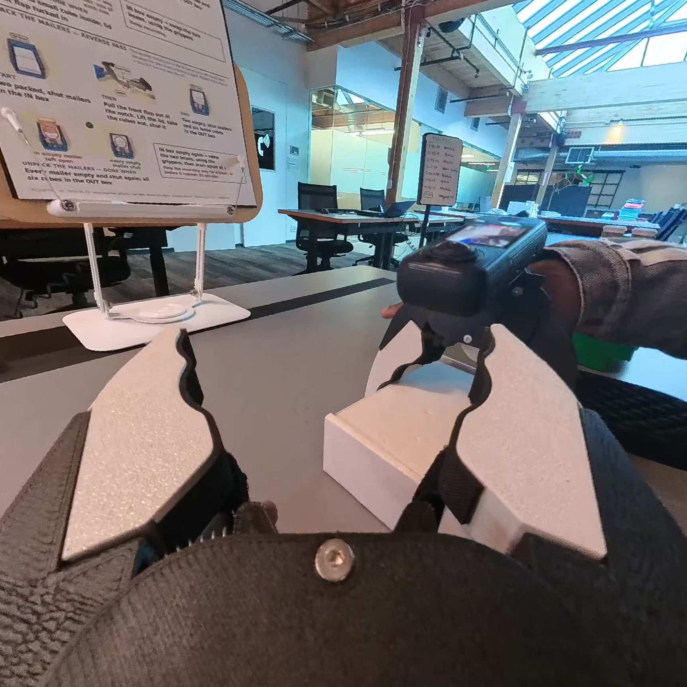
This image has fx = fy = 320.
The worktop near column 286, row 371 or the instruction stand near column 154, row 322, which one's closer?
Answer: The worktop.
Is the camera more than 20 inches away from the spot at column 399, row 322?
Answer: No.
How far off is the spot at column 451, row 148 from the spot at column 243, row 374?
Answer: Approx. 70.5 inches.
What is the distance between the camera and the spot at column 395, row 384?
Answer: Approx. 10.6 inches.
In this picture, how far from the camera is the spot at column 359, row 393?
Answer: Approx. 13.7 inches.
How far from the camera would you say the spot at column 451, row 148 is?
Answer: Approx. 65.1 inches.
